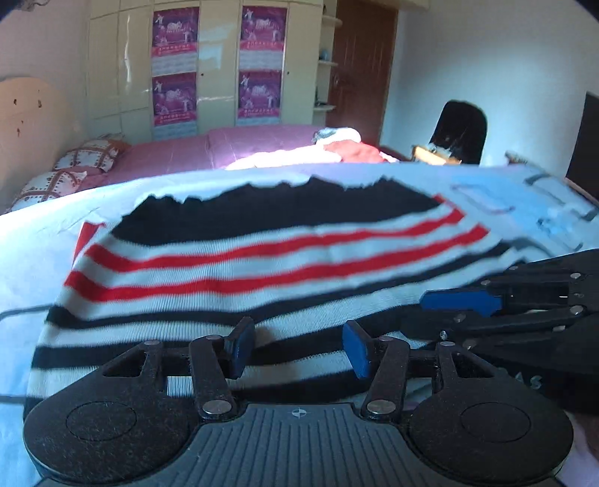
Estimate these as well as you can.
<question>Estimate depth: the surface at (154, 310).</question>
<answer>16.8 cm</answer>
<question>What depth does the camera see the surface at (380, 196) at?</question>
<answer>34.1 cm</answer>
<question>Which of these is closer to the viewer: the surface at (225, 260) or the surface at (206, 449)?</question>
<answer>the surface at (206, 449)</answer>
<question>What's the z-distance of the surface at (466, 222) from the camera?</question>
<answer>29.7 cm</answer>
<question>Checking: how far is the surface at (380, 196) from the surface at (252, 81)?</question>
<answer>240.2 cm</answer>
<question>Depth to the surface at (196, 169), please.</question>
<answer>123.5 cm</answer>
